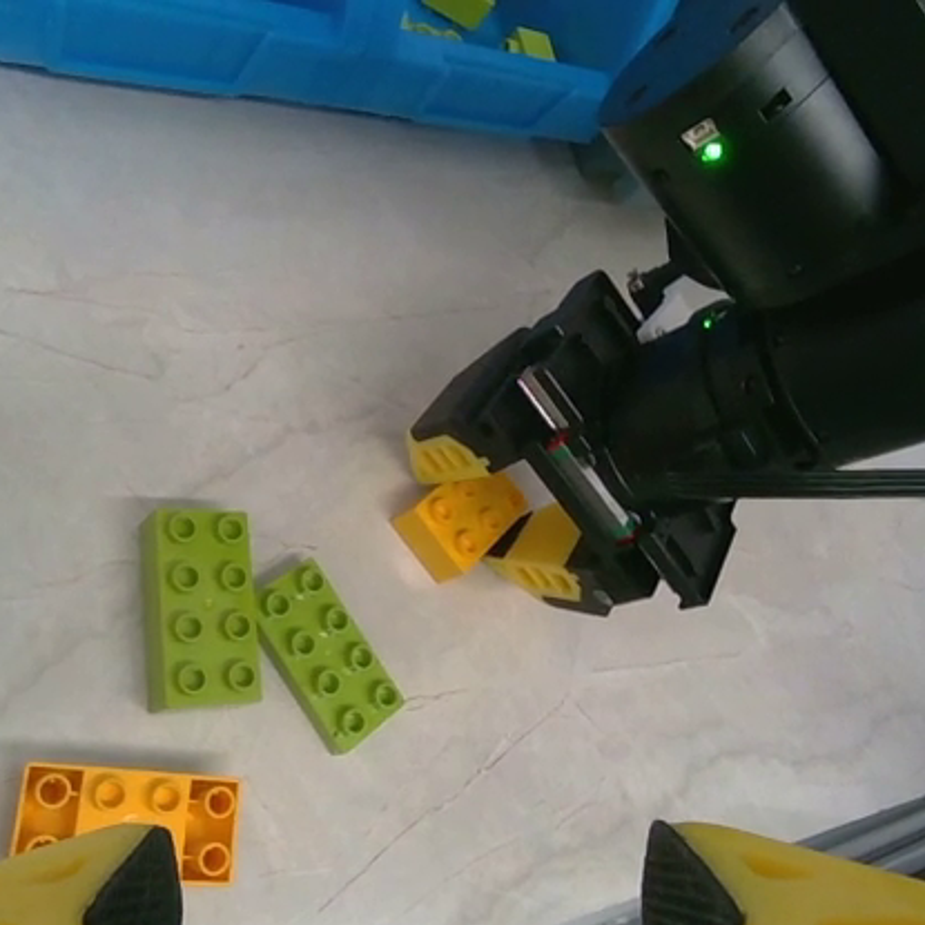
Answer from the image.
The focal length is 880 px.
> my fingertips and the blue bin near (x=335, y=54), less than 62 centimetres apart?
yes
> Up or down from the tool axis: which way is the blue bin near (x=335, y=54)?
up
